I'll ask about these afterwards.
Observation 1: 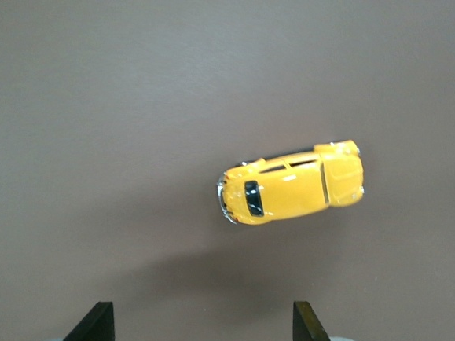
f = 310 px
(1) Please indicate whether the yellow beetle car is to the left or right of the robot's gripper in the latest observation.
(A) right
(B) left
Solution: A
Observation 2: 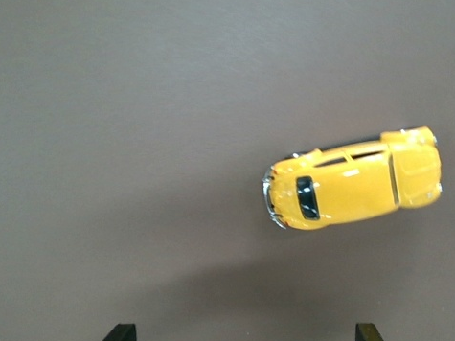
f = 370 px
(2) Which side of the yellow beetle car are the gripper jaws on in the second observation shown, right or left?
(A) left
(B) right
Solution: A
